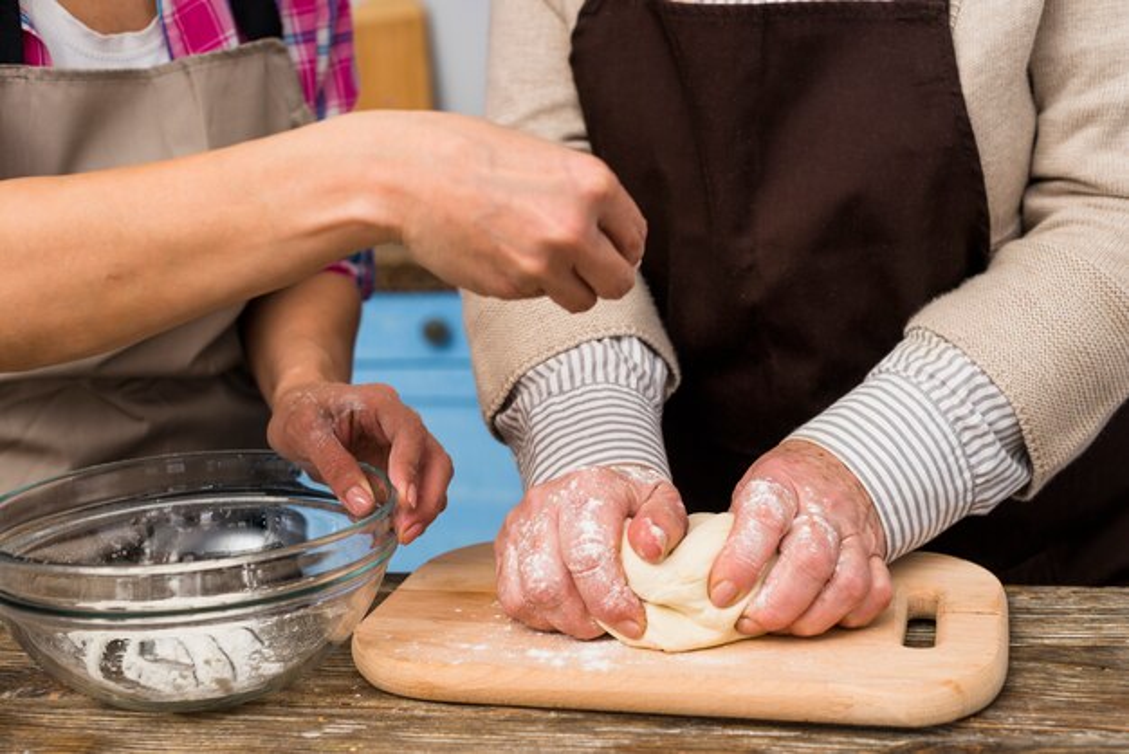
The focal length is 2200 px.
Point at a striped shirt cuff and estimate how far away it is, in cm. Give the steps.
Position in the image: (926, 441)
Edges: (866, 379), (992, 507)
Apparent size = sqrt((992 - 866)^2 + (507 - 379)^2) = 180 px
Actual size ≈ 9.5 cm
Distance from the camera = focal length * actual size / apparent size = 2200 * 9.5 / 180 = 116.1 cm
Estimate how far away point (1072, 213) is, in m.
1.223
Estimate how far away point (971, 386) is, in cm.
116.3
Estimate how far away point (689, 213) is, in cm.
130.3
